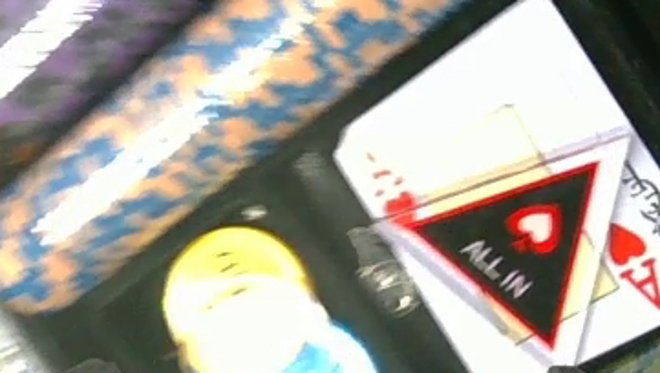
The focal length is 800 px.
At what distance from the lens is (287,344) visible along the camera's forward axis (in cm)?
24.7

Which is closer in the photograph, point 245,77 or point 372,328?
point 245,77

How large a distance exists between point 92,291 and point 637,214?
6.44 inches

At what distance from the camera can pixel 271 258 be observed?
249 millimetres

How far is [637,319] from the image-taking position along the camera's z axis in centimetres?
21.4

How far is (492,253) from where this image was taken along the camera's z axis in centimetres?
22.0

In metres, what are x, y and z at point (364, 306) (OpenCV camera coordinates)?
(0.011, 0.037, 0.244)

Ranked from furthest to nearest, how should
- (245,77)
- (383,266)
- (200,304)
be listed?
(200,304) → (383,266) → (245,77)

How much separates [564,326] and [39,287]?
15.5 centimetres

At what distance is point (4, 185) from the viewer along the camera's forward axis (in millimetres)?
246

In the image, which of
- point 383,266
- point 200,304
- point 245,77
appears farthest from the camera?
point 200,304

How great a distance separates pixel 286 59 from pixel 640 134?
93 millimetres

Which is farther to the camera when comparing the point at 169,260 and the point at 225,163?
the point at 169,260

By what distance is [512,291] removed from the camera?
22.0cm

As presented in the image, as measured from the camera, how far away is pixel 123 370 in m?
0.26

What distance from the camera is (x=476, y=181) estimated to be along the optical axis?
0.22 meters

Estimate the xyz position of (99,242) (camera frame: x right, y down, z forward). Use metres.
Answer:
(-0.067, 0.017, 0.232)

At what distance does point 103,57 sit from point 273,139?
52 mm

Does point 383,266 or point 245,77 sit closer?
point 245,77

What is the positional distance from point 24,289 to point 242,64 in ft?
0.32

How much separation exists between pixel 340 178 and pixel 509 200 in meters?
0.05

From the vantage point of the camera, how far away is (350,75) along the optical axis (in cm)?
21.2

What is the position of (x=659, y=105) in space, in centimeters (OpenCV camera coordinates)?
(7.9, -1.9, 19.0)
